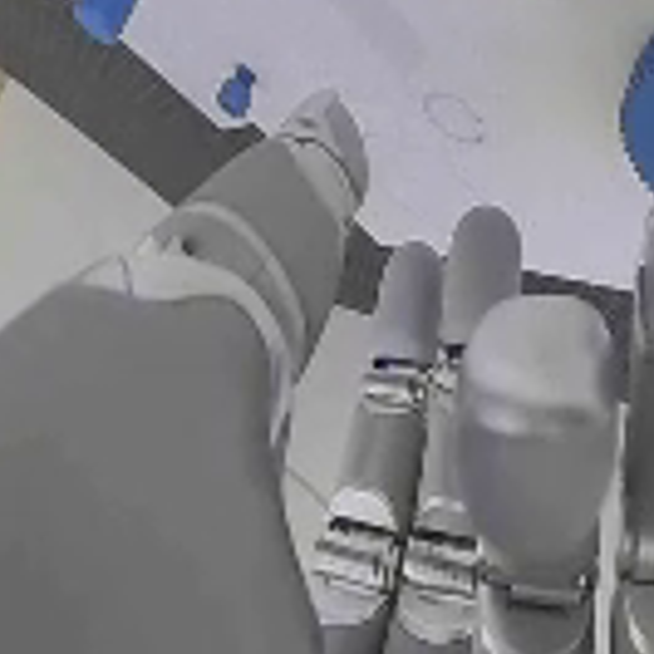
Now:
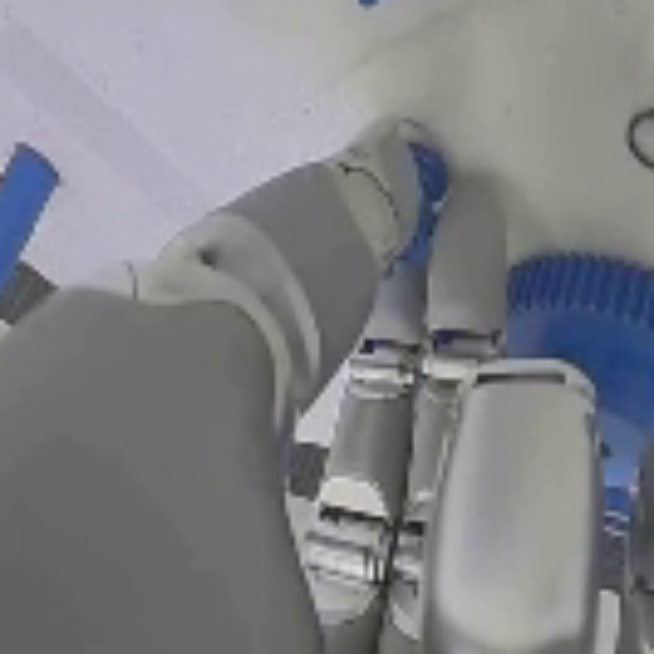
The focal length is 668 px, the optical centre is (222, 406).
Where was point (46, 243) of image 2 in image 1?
[154, 2]
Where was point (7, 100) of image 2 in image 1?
out of view
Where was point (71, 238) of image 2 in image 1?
out of view
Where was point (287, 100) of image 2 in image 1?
out of view
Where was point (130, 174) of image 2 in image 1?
out of view
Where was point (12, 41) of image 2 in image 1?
out of view
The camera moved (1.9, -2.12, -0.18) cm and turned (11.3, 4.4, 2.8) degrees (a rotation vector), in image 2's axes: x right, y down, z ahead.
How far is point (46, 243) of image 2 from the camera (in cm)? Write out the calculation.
Same point in image 1: (154, 2)
Lens distortion: too large to triangulate
Estimated depth: about 26.4 cm
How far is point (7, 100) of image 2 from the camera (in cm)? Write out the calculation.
Same point in image 1: out of view, so can't triangulate
Estimated depth: about 17.2 cm
